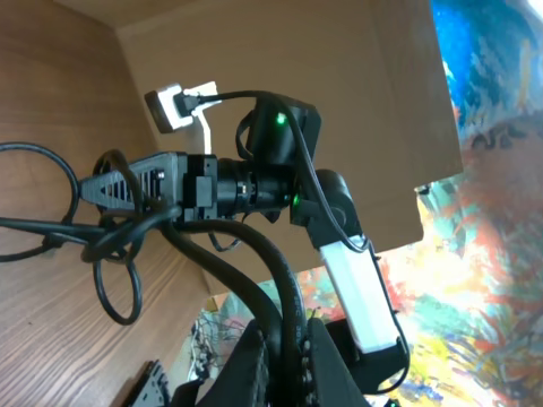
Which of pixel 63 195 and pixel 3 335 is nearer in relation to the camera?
pixel 3 335

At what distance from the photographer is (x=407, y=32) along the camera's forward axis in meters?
0.901

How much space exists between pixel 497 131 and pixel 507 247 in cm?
79.5

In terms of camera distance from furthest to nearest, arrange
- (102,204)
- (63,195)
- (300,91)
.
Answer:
(300,91) → (63,195) → (102,204)

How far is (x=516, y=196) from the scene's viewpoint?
93.06 inches

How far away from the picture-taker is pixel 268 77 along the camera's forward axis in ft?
3.140

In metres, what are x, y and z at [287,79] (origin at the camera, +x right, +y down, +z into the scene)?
(0.044, -0.323, 0.955)

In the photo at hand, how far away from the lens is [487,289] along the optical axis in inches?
98.63

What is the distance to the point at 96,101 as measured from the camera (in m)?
0.798

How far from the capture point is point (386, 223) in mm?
1011

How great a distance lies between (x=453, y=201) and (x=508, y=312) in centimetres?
92.3

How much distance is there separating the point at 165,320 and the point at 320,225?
589 mm

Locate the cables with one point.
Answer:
(40, 230)

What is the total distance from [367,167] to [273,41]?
41.1 centimetres

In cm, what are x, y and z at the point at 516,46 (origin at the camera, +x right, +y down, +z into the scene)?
(152.3, -97.5, 218.7)

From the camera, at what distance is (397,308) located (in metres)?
2.603

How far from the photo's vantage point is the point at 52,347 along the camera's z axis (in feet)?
1.740

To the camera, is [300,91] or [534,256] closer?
[300,91]
